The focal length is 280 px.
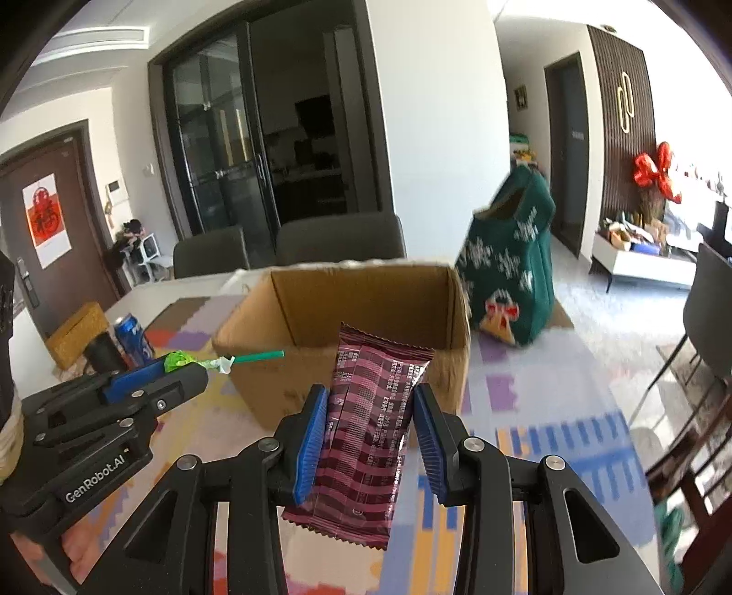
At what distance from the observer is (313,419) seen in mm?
95

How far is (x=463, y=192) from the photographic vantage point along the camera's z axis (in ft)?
4.04

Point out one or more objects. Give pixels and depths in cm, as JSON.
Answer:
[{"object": "maroon snack packet", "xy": [370, 425], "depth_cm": 11.0}, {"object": "green bag", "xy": [512, 274], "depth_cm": 33.8}]

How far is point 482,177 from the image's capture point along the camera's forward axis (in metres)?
1.17

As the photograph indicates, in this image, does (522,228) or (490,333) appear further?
(490,333)

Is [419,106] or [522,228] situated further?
[419,106]

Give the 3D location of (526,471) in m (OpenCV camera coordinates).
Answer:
(0.049, 0.048, 0.068)

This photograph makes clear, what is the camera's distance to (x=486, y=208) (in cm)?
35.3

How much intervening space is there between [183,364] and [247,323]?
16.9 centimetres

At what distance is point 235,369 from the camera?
0.805 feet

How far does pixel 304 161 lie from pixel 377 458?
328.3 cm

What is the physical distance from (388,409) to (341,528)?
0.06 metres

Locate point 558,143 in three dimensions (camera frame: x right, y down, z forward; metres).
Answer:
(2.181, -1.980, 2.262)

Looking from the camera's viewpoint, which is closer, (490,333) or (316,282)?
(316,282)

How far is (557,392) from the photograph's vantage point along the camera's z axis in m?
0.30

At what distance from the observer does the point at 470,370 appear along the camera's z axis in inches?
14.25

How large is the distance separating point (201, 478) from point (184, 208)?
2.15 m

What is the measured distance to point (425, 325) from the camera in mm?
348
